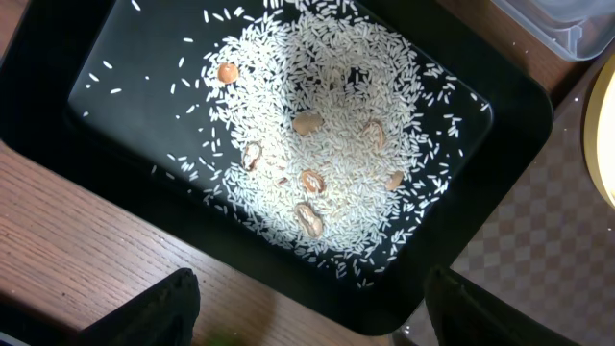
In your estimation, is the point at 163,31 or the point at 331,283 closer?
the point at 163,31

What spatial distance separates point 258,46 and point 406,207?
0.15 meters

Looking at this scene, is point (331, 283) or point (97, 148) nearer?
point (97, 148)

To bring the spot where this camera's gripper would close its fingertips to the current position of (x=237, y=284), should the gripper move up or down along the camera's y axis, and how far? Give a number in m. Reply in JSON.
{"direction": "down", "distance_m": 0.050}

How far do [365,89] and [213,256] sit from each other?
14.1cm

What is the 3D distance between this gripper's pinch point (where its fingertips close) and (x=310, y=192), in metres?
0.12

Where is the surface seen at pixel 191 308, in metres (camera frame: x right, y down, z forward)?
(-0.035, 0.040, 0.091)

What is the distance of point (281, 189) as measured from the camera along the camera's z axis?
8.46 inches

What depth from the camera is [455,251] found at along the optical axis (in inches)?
7.93

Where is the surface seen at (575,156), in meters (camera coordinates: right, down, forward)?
(0.194, -0.013, 0.226)

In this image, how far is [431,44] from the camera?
7.68 inches

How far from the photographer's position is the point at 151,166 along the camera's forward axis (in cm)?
20.8

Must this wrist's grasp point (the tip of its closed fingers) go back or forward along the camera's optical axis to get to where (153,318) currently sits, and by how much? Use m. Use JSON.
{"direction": "back", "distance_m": 0.025}

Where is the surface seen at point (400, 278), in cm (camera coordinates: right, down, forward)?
(6.5, 7.6, 22.7)

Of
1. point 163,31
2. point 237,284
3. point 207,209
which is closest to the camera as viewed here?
point 163,31

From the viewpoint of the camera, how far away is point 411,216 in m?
0.23

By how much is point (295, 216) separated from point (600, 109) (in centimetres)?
21.9

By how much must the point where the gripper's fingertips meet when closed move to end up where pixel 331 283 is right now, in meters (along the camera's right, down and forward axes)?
(0.016, 0.048, 0.137)

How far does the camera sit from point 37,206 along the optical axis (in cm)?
21.4

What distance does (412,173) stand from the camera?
8.69 inches

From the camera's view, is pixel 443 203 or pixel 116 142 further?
pixel 443 203

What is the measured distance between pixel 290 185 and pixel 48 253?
0.18 meters

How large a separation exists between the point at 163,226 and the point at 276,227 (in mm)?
75

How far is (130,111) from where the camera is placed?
0.20 m

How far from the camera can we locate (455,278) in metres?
0.08

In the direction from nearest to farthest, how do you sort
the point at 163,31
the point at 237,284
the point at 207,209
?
1. the point at 163,31
2. the point at 207,209
3. the point at 237,284

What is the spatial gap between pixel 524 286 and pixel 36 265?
1.221ft
